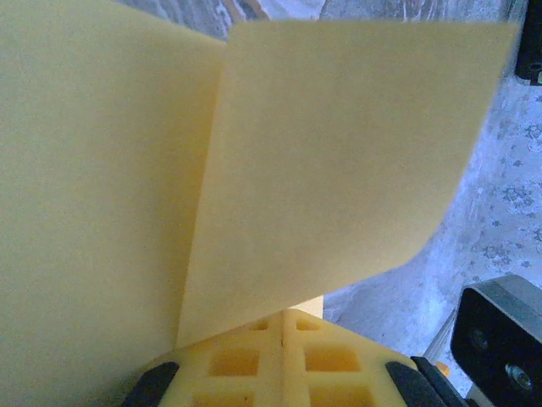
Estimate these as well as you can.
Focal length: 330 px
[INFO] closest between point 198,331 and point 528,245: Point 198,331
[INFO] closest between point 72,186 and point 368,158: Point 72,186
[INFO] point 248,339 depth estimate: 0.07 m
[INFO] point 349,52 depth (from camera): 0.06 m
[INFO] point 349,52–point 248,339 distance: 0.06 m
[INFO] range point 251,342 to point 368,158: 0.05 m
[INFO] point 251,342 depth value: 0.07 m
